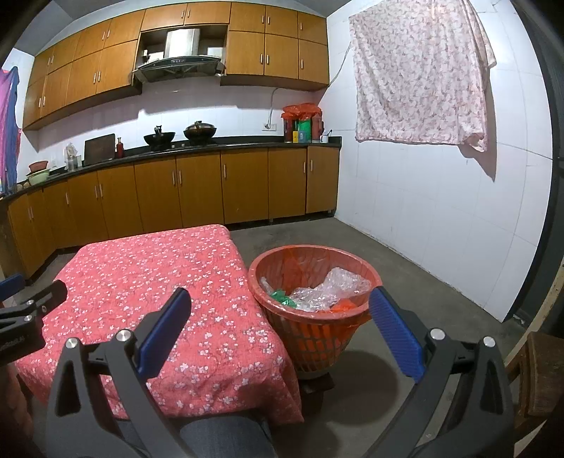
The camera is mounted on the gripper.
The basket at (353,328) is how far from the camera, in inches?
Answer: Approximately 12.4 in
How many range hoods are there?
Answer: One
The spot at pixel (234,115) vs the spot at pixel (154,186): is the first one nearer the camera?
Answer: No
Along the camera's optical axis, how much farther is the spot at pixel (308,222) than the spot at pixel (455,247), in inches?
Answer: Approximately 44.6 in
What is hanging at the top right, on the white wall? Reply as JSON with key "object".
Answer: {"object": "patterned curtain"}
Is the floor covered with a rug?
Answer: No, it's bare.
